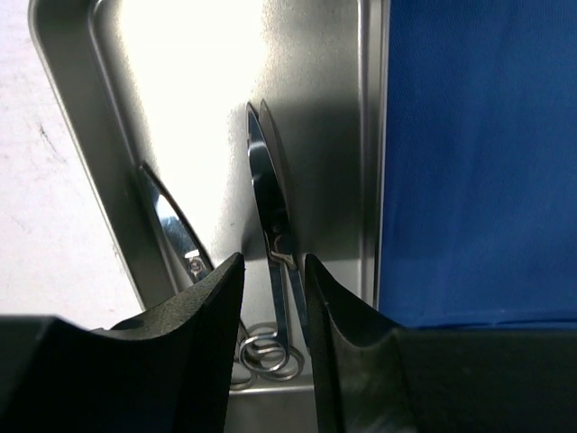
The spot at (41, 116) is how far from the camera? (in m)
0.128 meters
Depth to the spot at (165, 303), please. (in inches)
3.6 inches
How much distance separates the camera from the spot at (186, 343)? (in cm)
7.0 centimeters
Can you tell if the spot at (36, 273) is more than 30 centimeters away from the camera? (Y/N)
N
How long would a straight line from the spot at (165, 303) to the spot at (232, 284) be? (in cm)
3.3 centimeters
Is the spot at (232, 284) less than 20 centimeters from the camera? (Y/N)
Y
